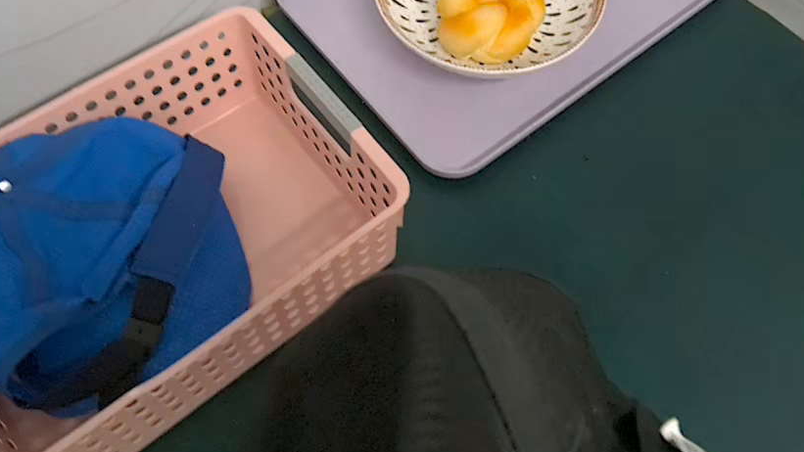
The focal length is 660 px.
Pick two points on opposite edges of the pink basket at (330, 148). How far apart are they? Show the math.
Real size ≈ 21.9 cm
Opposite edges: (42, 104), (214, 396)
Size in pixels = sqrt((214 - 42)^2 + (396 - 104)^2) = 339 px
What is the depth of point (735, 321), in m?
0.475
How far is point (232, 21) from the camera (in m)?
0.483
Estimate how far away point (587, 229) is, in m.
0.504
